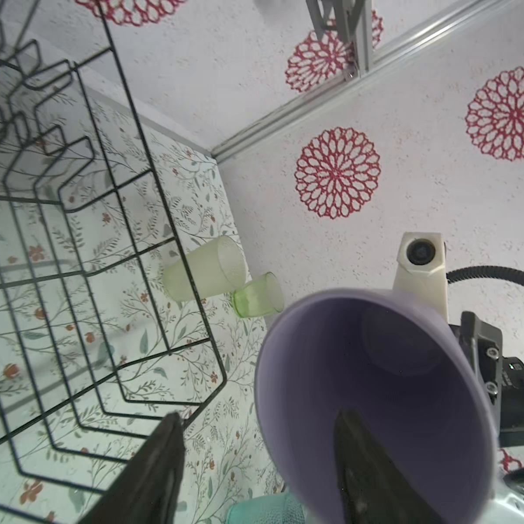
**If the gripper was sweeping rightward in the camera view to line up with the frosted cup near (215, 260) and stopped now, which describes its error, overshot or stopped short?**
overshot

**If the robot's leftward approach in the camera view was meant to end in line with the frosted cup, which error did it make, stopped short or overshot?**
stopped short

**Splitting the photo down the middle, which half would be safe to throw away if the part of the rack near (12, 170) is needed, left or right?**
right

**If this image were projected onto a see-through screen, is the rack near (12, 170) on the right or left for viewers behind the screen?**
right

